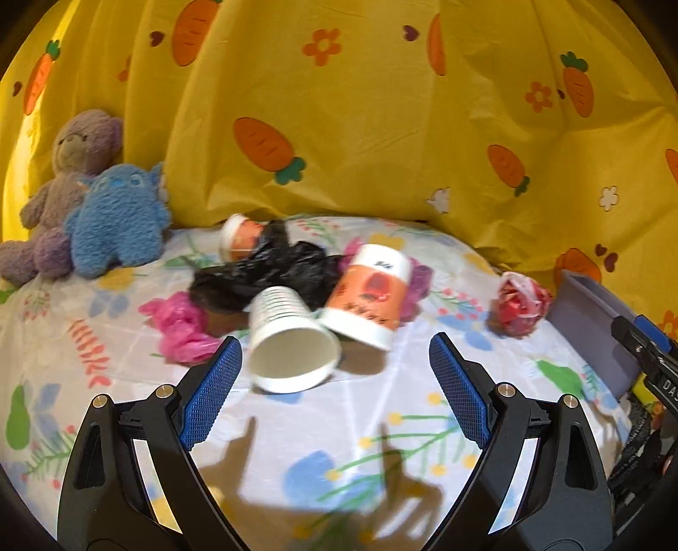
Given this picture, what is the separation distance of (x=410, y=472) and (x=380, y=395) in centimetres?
7.5

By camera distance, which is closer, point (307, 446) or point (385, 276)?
point (307, 446)

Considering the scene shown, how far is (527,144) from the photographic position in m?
0.46

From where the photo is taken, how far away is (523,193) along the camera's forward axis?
0.53m

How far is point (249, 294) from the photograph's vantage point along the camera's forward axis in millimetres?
226

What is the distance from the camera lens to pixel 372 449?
0.15 meters

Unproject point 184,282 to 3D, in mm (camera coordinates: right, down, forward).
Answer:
(-199, 16, 299)

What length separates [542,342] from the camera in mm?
262

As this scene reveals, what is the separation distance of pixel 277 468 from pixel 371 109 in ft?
1.57

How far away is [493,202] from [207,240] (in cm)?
64.0

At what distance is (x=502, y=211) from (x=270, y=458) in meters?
0.70

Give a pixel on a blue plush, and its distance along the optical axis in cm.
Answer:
[119,220], 27.9 cm

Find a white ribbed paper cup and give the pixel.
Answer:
[290, 341]

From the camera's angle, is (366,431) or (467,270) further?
(467,270)

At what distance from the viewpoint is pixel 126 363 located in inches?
6.83

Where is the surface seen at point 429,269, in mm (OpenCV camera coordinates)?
(105, 0, 276)

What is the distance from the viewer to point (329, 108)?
39.5cm

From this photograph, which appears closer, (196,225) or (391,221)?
(196,225)

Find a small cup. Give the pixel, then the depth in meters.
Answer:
[237, 235], 0.313 meters

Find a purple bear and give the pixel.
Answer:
(68,169)

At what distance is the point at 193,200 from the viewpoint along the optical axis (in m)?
0.36

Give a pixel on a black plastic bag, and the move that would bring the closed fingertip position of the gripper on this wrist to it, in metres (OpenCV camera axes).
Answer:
(270, 271), offset (-0.070, -0.033, 0.146)
